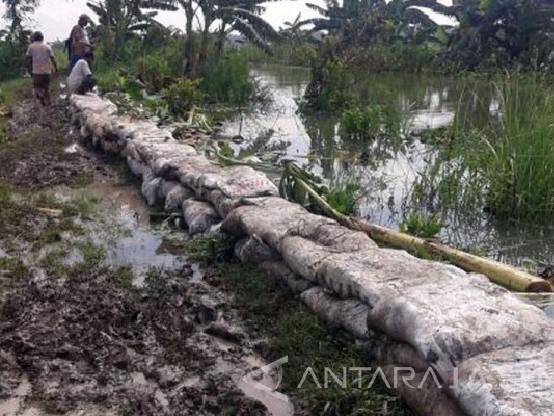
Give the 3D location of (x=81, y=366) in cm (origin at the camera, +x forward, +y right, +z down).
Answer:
(291, -88, 72)

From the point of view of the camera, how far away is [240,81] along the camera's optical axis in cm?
1289

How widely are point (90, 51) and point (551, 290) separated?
9862mm

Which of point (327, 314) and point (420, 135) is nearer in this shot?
point (327, 314)

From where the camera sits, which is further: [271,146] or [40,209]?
[271,146]

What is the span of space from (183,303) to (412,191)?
2.93 m

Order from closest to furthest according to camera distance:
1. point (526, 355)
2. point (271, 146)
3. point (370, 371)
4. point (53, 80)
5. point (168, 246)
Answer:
point (526, 355)
point (370, 371)
point (168, 246)
point (271, 146)
point (53, 80)

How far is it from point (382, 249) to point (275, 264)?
76 centimetres

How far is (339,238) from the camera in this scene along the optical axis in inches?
139

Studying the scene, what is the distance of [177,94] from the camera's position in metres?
9.80

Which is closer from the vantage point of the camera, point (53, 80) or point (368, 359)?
point (368, 359)

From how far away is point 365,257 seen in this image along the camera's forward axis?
3194 millimetres

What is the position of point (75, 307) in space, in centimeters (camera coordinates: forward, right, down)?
(347, -109, 53)

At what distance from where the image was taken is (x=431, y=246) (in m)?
4.00

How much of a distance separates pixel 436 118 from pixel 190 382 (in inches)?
388

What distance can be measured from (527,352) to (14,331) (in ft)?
7.73

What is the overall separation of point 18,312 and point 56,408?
0.96m

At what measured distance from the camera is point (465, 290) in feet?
8.76

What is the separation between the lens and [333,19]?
1063 inches

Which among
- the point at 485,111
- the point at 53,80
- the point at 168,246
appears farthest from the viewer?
the point at 53,80

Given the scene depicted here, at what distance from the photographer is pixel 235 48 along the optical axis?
61.6 ft

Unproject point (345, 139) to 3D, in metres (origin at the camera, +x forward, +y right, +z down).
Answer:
(9.42, 0.99, -1.00)

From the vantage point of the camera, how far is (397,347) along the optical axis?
2.59 metres
